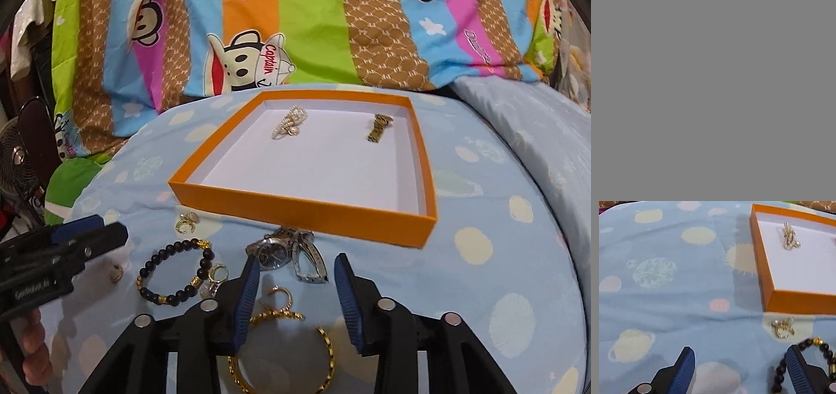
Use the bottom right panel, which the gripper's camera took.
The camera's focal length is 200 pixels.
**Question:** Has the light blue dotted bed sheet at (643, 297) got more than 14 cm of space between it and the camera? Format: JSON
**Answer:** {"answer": true}

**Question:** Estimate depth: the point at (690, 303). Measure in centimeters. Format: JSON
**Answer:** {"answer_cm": 19.2}

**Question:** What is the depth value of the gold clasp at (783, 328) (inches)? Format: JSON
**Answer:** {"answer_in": 6.9}

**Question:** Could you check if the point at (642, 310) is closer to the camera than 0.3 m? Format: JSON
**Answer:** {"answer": true}

